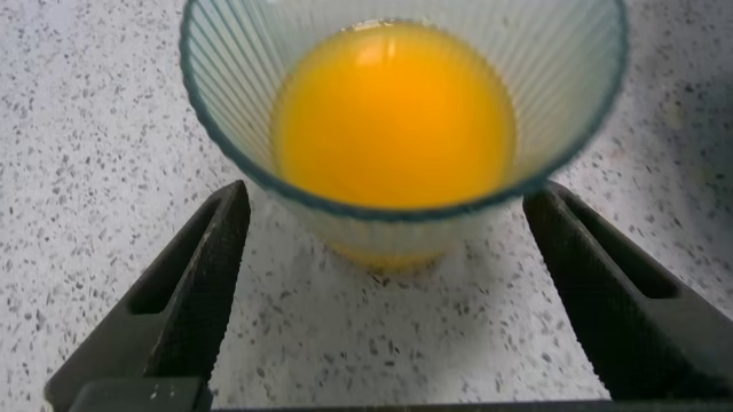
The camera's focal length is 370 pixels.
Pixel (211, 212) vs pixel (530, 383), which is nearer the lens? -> pixel (211, 212)
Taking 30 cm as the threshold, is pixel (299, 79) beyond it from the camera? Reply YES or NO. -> NO
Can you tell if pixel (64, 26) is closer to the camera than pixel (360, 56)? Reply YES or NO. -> NO
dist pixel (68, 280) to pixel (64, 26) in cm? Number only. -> 15.2
